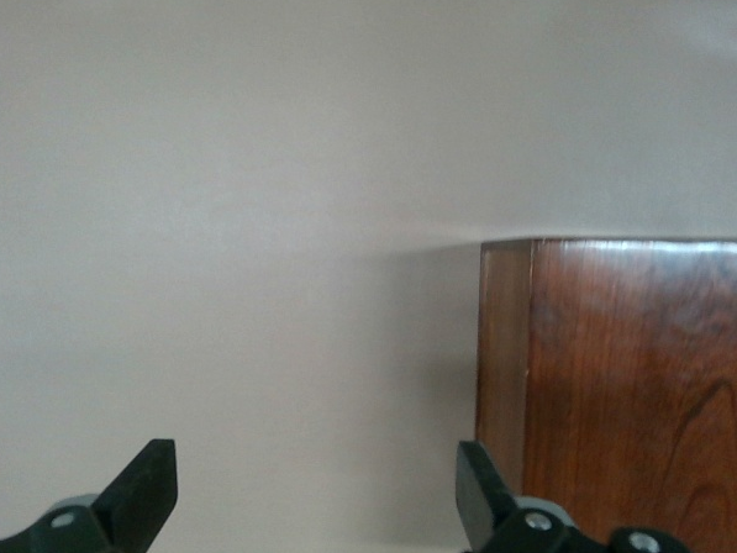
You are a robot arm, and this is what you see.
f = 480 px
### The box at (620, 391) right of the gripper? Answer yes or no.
yes

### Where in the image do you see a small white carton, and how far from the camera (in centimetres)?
no small white carton in view

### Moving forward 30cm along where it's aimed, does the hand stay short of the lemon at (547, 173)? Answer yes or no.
no lemon in this image

